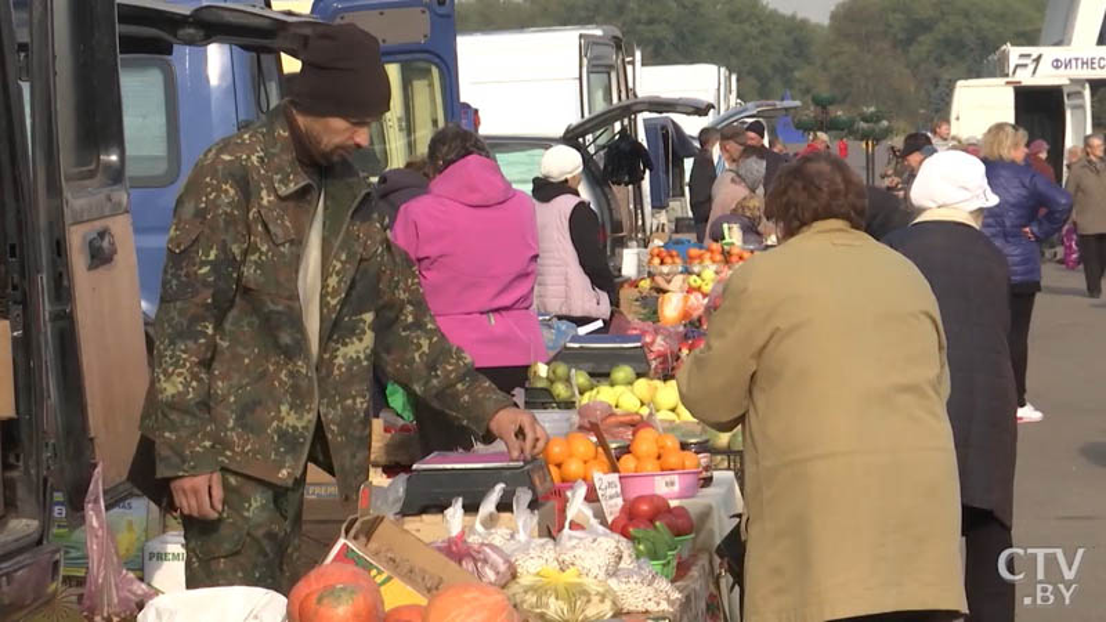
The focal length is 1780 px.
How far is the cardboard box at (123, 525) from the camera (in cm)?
610.4
